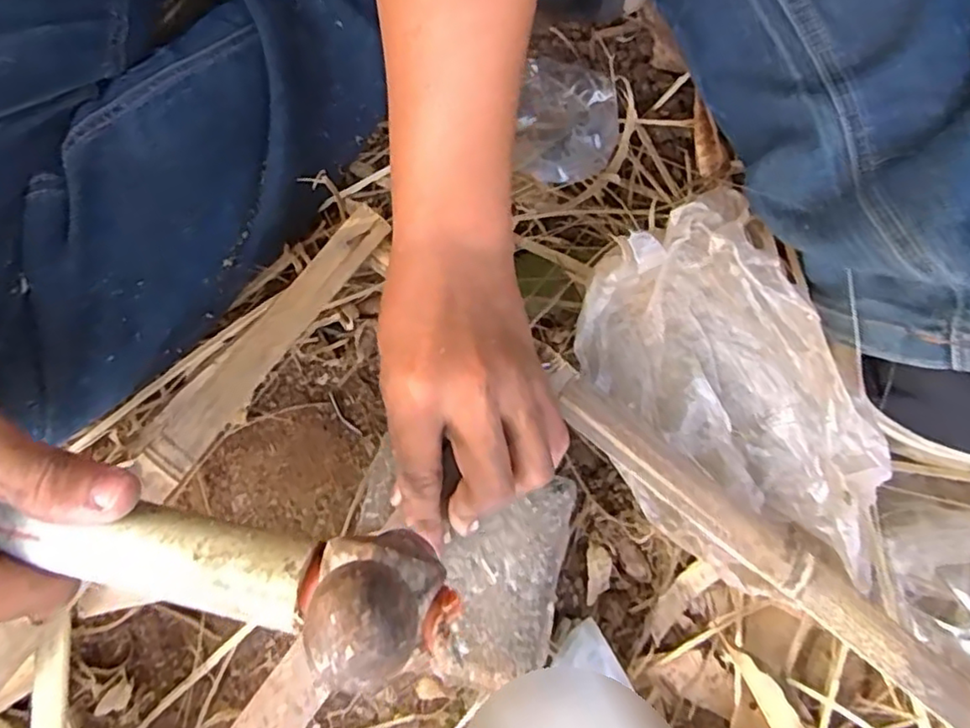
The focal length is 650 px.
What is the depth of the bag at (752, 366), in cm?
34.3
